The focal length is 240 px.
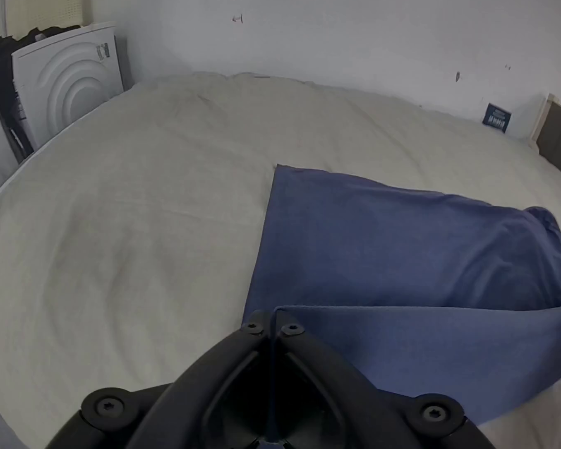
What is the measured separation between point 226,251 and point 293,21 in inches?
37.26

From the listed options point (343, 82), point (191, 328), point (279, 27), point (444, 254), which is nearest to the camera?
point (191, 328)

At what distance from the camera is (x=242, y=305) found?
217mm

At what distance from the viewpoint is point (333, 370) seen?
0.212ft

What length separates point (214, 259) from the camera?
0.249 metres

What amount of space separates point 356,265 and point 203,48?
1.094m

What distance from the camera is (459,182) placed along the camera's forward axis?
0.384 m

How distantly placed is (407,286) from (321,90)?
0.729 m

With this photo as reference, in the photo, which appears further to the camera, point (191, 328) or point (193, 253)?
point (193, 253)

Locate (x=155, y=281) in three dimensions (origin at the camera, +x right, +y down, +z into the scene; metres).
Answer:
(-0.132, 0.062, 0.224)

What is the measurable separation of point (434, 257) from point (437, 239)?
3.4 centimetres

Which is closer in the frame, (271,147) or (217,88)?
(271,147)

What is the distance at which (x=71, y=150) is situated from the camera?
39.5cm

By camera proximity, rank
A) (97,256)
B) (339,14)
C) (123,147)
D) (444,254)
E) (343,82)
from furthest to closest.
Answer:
(343,82)
(339,14)
(123,147)
(444,254)
(97,256)

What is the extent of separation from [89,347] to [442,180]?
0.584 metres

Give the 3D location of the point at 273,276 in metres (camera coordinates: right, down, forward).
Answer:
(-0.007, 0.053, 0.238)

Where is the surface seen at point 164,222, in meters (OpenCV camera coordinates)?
(-0.148, -0.002, 0.278)

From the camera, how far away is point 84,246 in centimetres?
24.0

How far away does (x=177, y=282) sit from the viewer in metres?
0.227

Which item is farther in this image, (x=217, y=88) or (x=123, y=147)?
(x=217, y=88)

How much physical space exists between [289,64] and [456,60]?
0.744 metres

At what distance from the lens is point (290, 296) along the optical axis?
0.224 metres

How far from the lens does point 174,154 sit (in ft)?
1.243
